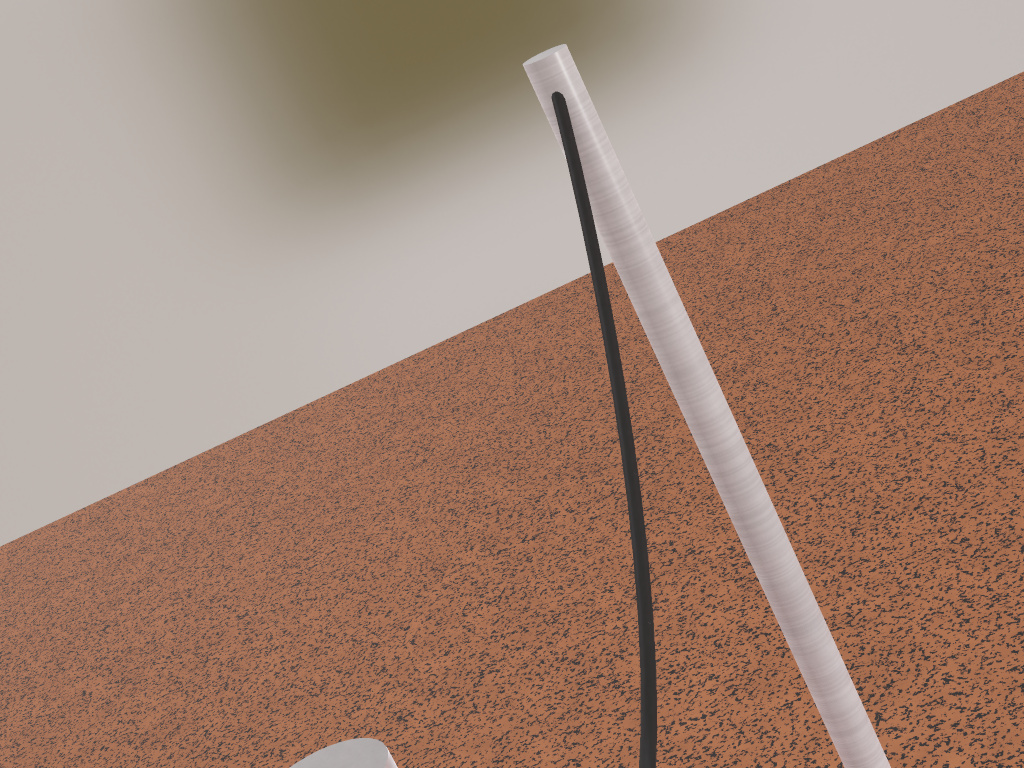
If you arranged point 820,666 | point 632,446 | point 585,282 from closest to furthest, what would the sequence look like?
point 632,446
point 820,666
point 585,282

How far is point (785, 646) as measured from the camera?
2.590 metres

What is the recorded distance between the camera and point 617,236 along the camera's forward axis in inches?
26.18

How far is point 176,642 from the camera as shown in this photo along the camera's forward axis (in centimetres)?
372.8

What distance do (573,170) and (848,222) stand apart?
3777 millimetres

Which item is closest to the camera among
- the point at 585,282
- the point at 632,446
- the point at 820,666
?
the point at 632,446

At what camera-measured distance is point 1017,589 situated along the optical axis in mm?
2451

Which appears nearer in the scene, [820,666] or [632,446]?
[632,446]

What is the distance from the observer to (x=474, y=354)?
471.8 centimetres

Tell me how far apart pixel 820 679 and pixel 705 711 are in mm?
1840

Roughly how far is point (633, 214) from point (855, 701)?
22.0cm

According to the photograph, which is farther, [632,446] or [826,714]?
[826,714]

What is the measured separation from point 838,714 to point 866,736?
16mm

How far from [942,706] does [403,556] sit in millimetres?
1527

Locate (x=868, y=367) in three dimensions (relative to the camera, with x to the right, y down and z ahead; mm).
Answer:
(672, -31, 3421)

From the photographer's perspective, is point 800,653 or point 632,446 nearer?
point 632,446

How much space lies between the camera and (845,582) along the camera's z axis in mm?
2685

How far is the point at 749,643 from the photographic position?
2.645 metres

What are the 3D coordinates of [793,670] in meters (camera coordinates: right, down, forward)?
(0.391, 0.398, 2.518)

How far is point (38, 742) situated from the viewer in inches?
140.01

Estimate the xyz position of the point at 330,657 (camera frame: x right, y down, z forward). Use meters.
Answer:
(-0.330, 0.497, 3.294)

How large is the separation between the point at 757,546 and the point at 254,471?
13.134 ft

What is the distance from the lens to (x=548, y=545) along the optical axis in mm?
3320
